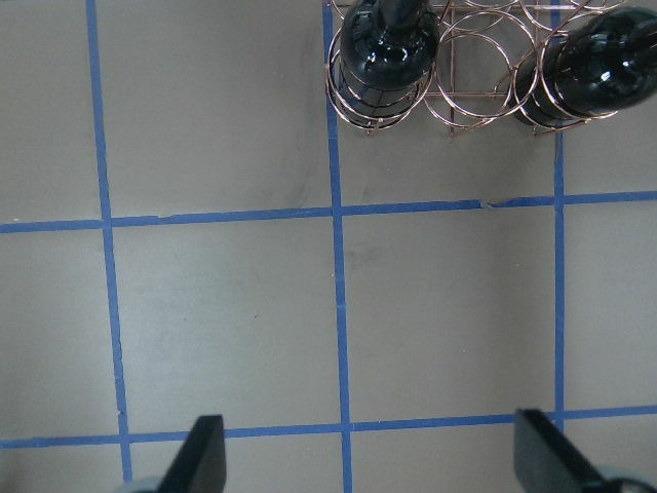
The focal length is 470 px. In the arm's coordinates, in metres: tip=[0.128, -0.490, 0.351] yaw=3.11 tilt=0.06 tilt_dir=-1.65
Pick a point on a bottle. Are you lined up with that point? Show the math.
Bottle: at (601, 71)
Where the gripper would land: (342, 290)
Error right in the picture ≈ 0.183 m
Error up in the picture ≈ 0.175 m
Picture right, in the arm's axes = (cos(yaw), sin(yaw)) = (cos(3.11), sin(3.11)) = (-1.000, 0.032)
Picture up, in the arm's axes = (-sin(yaw), cos(yaw)) = (-0.032, -1.000)
Move = error right × picture right + error up × picture up = 0.183 × (-1.000, 0.032) + 0.175 × (-0.032, -1.000) = (-0.189, -0.169) m
New position = tip + move = (0.128, -0.490) + (-0.189, -0.169) = (-0.061, -0.659) m
Length of the move = √((-0.189)² + (-0.169)²) = 0.254 m
Lined up (within 0.02 m)? 0.254 ≥ 0.02, so no
